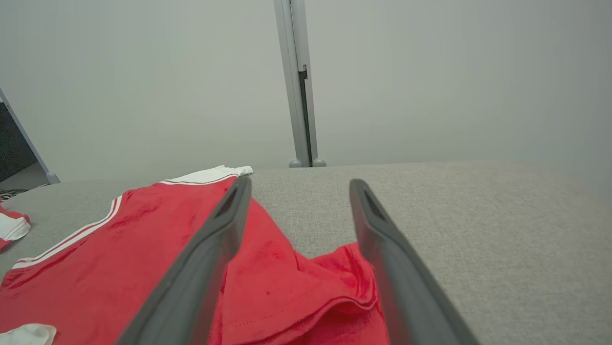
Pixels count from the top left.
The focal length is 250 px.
Determine whether the spot at pixel <461, 112> is positioned at a distance of less than 1300 millimeters from the camera.
A: Yes B: No
A
What's the distance to the spot at pixel <112, 191> from the camera position?
A: 437 millimeters B: 699 millimeters
A
What is the distance between the camera and the spot at pixel <205, 76>?
A: 646 millimeters B: 312 millimeters
A
From this vantage point, how far off is the spot at pixel <181, 106>?
A: 698 millimeters B: 106 millimeters C: 199 millimeters D: 372 millimeters
A
